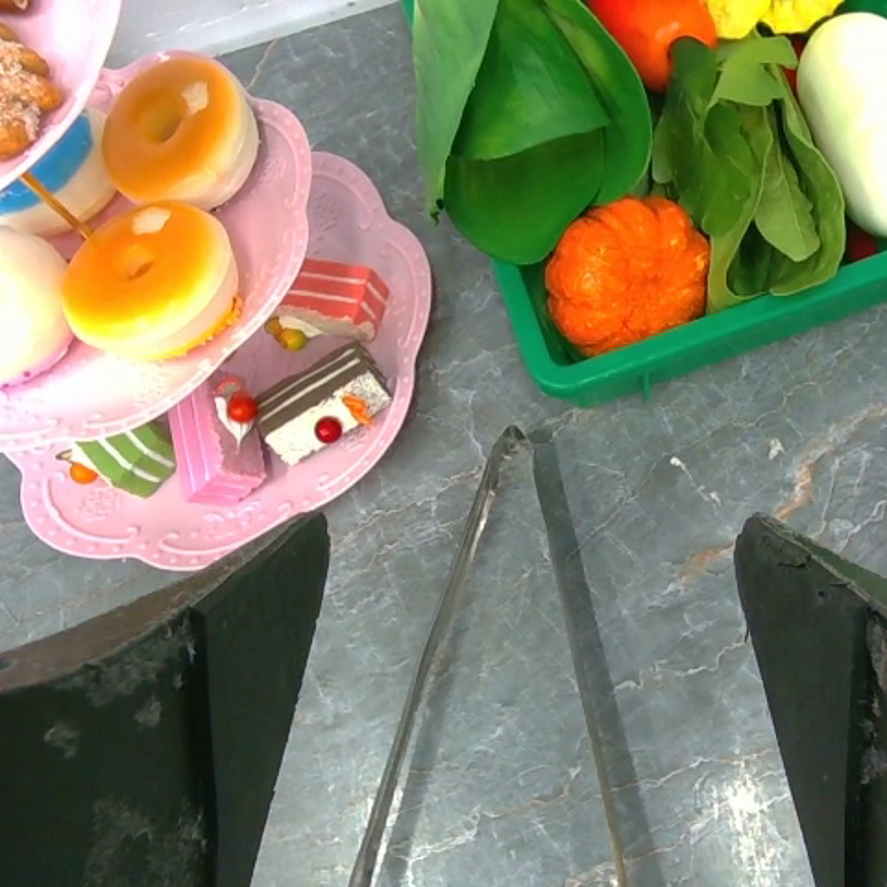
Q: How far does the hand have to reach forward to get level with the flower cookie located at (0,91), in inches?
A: Approx. 5.3 inches.
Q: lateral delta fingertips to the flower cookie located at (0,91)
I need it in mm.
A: Left by 153 millimetres.
